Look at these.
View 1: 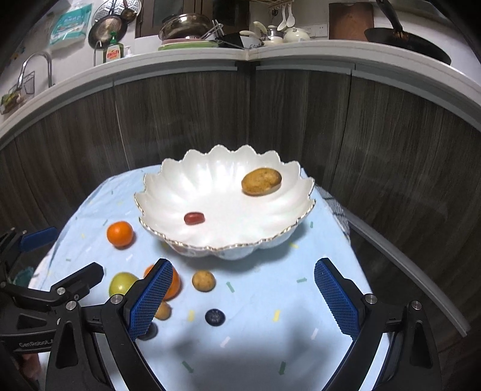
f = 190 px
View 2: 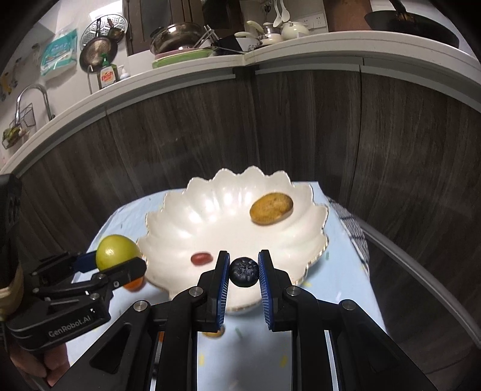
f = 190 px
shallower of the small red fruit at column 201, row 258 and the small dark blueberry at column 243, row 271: the small dark blueberry
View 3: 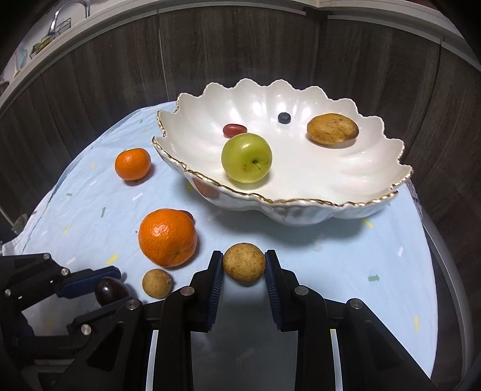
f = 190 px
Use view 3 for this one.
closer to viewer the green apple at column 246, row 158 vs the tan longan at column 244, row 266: the tan longan
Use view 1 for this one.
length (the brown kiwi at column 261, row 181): 75 mm
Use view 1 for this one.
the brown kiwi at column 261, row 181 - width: 52 mm
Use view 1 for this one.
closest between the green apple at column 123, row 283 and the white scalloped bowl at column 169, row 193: the green apple
